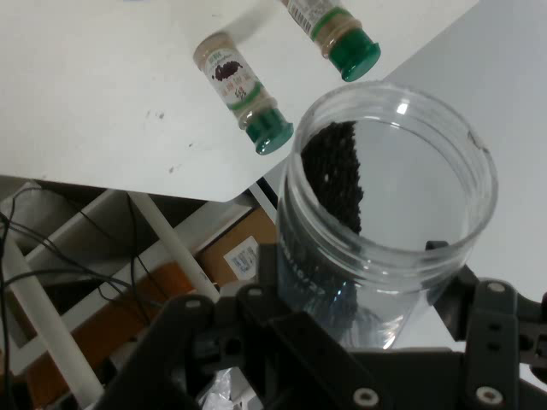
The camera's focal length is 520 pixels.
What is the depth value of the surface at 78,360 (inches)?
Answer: 30.9 inches
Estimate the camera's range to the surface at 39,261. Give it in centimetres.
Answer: 138.3 centimetres
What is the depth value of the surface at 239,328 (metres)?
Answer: 0.138 metres
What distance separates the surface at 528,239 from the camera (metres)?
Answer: 0.862 metres
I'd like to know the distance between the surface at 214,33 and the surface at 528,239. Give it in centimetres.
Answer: 66.9 centimetres
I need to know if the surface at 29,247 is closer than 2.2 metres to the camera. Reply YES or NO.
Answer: YES
